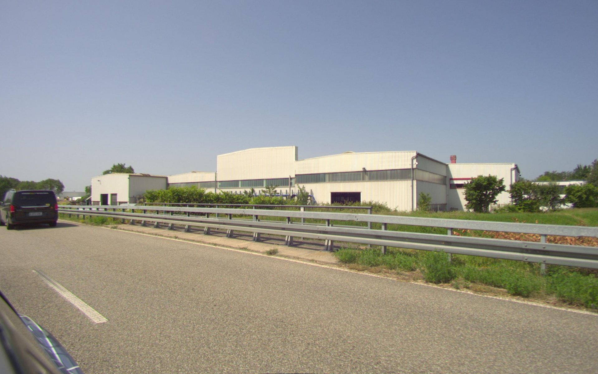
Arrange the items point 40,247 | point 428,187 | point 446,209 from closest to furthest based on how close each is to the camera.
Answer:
point 40,247, point 428,187, point 446,209

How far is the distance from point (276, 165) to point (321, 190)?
1033 centimetres

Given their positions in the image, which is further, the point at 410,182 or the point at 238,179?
the point at 238,179

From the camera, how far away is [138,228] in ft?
51.8

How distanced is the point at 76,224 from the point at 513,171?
5600cm

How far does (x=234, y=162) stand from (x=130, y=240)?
1971 inches

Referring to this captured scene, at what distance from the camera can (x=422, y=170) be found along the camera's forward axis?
139 feet

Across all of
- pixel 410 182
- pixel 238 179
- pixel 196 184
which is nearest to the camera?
pixel 410 182

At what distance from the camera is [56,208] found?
546 inches

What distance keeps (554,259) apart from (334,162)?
4297 centimetres

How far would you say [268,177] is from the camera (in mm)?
55225

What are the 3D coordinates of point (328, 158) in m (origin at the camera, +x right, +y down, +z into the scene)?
(5.27, -4.06, 47.85)

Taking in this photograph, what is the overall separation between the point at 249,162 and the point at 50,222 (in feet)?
148

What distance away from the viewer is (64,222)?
14.1 metres

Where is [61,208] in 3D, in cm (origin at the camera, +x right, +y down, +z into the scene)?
(-1061, 99, 1413)

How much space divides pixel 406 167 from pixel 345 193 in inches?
373

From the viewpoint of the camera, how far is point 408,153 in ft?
133

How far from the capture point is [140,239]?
1163cm

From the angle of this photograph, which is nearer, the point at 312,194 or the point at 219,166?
the point at 312,194

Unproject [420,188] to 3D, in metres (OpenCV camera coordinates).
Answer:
(16.71, 0.33, 41.20)

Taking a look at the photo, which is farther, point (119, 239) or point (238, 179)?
point (238, 179)

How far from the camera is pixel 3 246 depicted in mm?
11040

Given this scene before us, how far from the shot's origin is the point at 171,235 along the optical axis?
12.3 meters
